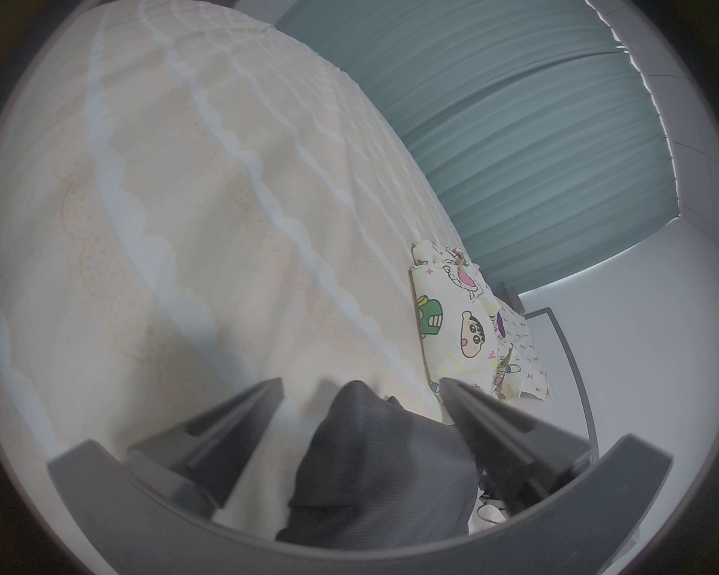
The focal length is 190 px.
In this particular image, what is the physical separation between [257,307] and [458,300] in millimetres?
193

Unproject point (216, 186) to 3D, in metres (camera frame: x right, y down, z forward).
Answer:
(-0.073, -0.052, 0.079)

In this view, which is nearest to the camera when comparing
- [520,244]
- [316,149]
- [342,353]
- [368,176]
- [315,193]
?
[342,353]

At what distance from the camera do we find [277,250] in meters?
0.099

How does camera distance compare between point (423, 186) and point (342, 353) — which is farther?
point (423, 186)

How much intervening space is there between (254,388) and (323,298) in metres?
0.062

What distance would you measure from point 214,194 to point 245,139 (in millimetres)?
58

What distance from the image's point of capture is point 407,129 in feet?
3.512

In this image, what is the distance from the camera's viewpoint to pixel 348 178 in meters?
0.191

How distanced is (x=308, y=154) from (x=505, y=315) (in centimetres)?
133.9

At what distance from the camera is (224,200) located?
0.265 feet

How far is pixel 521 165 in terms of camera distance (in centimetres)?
94.2

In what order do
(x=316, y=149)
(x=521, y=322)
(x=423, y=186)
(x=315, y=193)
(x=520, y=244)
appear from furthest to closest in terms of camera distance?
(x=520, y=244)
(x=521, y=322)
(x=423, y=186)
(x=316, y=149)
(x=315, y=193)

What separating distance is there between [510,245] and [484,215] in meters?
0.351

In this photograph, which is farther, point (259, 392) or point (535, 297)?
point (535, 297)

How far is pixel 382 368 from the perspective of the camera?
0.438 ft

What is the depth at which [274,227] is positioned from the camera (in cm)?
10.2

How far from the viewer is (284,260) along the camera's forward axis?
0.101 meters

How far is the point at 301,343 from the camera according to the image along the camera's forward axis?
93mm

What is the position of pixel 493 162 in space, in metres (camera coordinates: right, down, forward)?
(0.922, -0.858, 1.012)

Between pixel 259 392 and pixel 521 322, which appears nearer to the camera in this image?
pixel 259 392

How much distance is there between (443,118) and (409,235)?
4.446 feet

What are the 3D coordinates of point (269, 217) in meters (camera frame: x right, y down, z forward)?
(-0.051, -0.040, 0.101)
